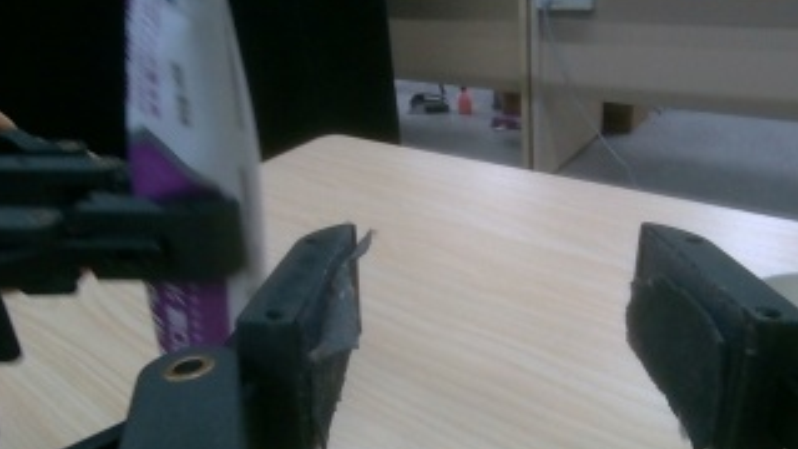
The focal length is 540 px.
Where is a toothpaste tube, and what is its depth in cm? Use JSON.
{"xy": [190, 115], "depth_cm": 13.5}
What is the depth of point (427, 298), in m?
0.369
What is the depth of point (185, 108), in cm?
13.4
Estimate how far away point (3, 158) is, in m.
0.168
